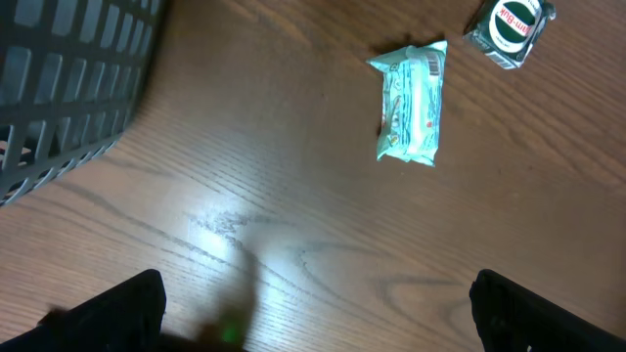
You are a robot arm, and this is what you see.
(1) find the forward offset of the teal packet located at (x=412, y=66) from the fingertips along the gripper's axis
I need it in cm. Answer in a sentence.
Solution: For the fingertips to be even with the teal packet located at (x=412, y=66), the arm must advance 24.4cm.
(2) How far above or below the gripper's pointing line is the teal packet located at (x=412, y=66) in the wrist camera image, in cm? Answer in a sentence.
Solution: In the end effector's frame, the teal packet located at (x=412, y=66)'s up/down displacement from the approach line is 3.4cm up.
(3) Should the jaws be shifted right to match up with the teal packet located at (x=412, y=66)?
Solution: Yes.
